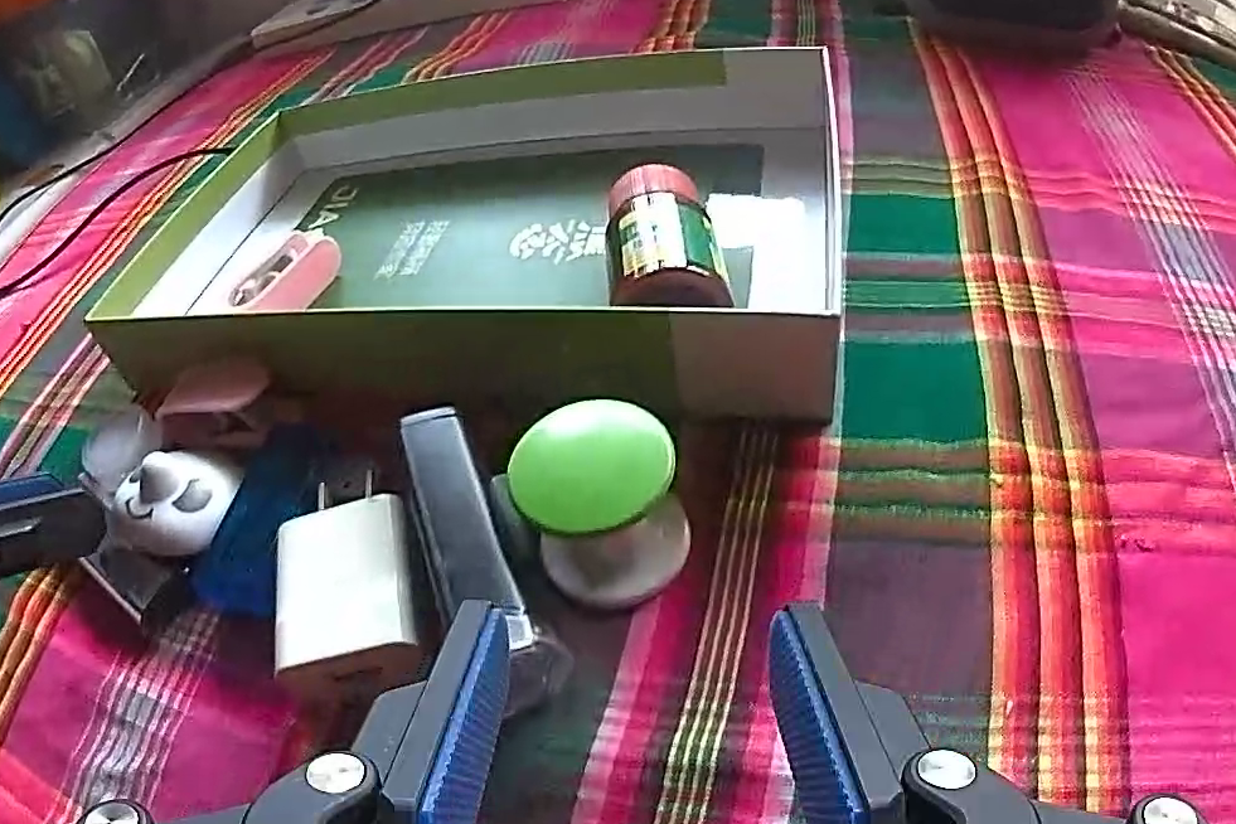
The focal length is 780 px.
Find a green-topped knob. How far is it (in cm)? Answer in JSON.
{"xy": [599, 484], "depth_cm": 14.8}
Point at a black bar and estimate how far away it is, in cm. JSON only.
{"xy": [459, 529], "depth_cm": 15.1}
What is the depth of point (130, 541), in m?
0.177
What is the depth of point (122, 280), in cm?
23.1
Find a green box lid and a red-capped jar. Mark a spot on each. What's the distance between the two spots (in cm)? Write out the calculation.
Green box lid: pixel (459, 350), depth ≈ 19.1 cm
Red-capped jar: pixel (667, 227), depth ≈ 19.5 cm
Offset in the image plane ≈ 6.2 cm
Depth offset = 19.5 - 19.1 = 0.4 cm
Distance = √(offset in the image plane² + depth offset²) = √(6.2² + 0.4²) = 6.2 cm
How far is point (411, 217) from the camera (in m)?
0.279
